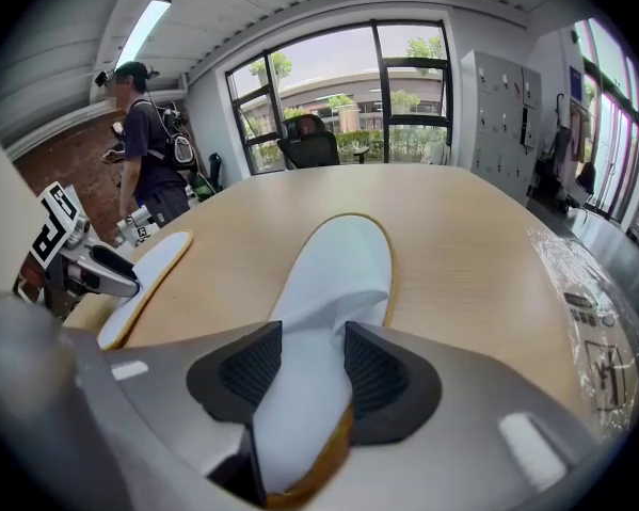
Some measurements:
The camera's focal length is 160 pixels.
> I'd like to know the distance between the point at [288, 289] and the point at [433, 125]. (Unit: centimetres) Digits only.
271.5
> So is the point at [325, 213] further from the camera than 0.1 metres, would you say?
yes
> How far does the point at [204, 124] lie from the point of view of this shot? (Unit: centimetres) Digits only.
212.5
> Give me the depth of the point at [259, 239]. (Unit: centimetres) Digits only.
22.9
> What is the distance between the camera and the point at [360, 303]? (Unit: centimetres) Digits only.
12.5
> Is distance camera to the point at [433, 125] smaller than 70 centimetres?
no
